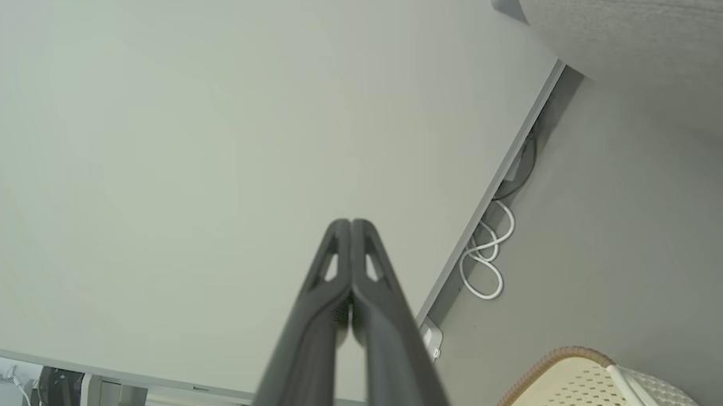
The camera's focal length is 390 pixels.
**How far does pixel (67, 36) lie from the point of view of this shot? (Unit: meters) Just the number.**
0.540

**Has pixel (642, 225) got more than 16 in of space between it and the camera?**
yes

